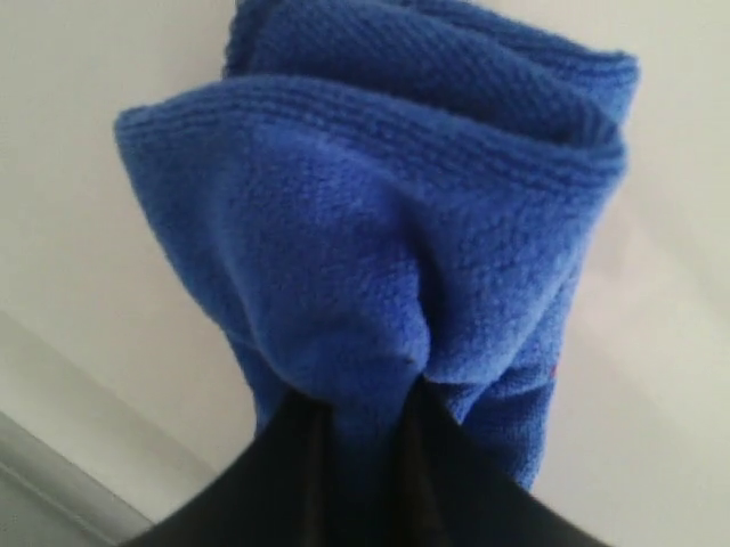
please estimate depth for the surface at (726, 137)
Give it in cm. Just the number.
12.5

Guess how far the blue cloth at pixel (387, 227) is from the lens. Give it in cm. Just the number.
9.6

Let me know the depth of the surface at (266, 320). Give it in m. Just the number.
0.099

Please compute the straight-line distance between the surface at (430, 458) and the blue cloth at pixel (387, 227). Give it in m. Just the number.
0.038

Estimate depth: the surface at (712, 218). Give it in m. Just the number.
0.132

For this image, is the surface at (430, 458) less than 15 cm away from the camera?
Yes.

